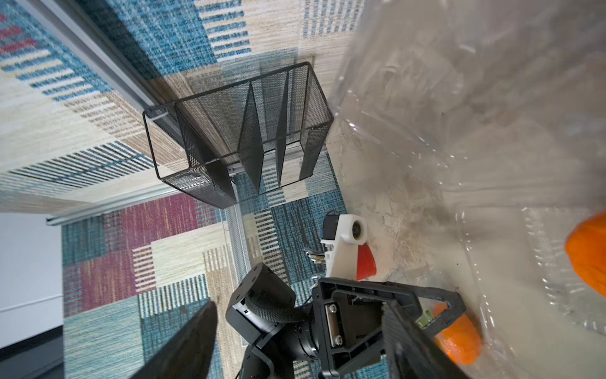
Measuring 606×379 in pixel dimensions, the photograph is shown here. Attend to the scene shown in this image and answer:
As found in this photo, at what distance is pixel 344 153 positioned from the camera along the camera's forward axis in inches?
22.73

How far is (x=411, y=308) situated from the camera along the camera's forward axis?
175 mm

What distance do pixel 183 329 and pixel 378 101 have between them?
0.382 m

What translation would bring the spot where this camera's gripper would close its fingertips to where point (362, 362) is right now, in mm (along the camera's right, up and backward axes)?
(47, -72, -65)

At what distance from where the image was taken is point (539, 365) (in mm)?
207

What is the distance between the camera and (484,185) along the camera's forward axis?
21.4 centimetres

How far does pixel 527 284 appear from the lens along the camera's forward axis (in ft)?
0.651

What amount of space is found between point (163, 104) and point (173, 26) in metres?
0.115

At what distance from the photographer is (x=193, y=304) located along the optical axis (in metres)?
0.681

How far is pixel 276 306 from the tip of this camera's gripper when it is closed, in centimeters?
17.2

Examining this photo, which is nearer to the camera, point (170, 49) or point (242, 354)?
point (170, 49)

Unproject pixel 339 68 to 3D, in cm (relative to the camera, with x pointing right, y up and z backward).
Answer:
(8.4, 23.8, -45.5)

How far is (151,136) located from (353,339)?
537mm

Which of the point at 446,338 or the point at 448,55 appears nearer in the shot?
the point at 448,55

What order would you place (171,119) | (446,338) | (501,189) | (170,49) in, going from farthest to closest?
(171,119), (170,49), (446,338), (501,189)

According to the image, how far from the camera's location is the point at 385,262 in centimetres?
50.0

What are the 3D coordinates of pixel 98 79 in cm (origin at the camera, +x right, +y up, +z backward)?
(-30.7, 15.4, -32.3)

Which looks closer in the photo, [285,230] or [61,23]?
[61,23]

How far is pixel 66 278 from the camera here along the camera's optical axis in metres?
0.679

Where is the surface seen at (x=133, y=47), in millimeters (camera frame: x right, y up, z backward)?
(-235, 184, -300)

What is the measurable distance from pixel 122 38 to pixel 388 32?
0.361 m

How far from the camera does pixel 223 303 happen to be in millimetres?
686

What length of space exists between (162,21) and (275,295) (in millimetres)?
361

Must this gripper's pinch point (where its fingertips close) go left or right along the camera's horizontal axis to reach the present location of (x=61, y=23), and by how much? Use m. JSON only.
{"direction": "left", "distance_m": 0.251}

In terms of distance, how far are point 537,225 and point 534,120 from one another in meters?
0.082

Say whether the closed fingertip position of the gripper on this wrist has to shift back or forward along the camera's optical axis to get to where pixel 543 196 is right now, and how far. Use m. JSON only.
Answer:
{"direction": "forward", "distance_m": 0.073}

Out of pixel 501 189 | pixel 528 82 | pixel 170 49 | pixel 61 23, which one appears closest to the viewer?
pixel 528 82
